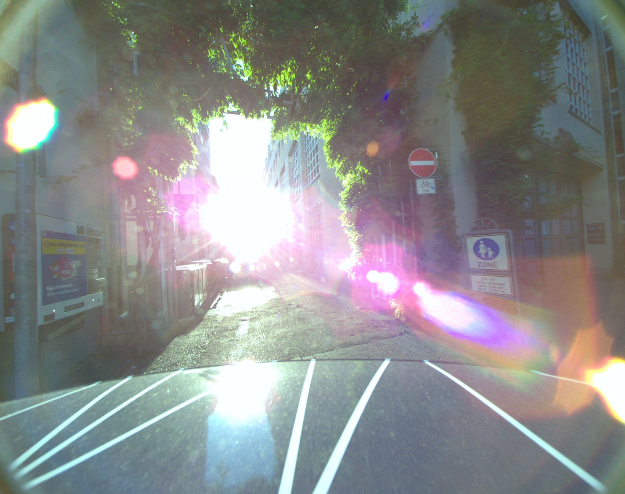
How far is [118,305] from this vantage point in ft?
13.0

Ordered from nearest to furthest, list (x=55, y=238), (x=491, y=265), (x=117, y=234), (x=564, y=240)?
1. (x=55, y=238)
2. (x=491, y=265)
3. (x=117, y=234)
4. (x=564, y=240)

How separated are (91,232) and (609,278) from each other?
662 inches

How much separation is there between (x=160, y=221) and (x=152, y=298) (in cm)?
154

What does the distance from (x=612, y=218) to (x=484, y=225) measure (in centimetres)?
1027

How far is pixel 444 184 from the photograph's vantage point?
4342 mm

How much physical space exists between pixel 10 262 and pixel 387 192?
204 inches

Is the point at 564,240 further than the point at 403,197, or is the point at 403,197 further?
the point at 564,240

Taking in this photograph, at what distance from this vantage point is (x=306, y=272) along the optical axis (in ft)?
49.5

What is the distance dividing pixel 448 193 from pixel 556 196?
8071 millimetres

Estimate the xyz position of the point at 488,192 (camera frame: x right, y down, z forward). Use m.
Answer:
(3.56, -1.16, 4.48)

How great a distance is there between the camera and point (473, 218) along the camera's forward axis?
180 inches

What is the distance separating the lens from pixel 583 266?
964 centimetres

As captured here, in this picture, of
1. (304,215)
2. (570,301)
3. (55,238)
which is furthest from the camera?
(304,215)

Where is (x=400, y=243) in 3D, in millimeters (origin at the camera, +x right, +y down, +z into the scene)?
(1961, -125, 4948)

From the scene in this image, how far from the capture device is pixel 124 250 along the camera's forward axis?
441 centimetres

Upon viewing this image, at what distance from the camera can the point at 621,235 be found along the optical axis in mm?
9922

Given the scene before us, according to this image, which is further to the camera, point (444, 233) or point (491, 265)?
point (444, 233)

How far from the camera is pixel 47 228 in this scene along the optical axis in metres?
2.75

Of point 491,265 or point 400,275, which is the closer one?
point 491,265

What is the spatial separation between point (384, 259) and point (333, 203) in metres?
5.64

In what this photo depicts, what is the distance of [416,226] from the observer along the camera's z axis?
17.0ft

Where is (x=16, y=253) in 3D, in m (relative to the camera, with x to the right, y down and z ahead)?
(-2.43, 0.03, 1.79)
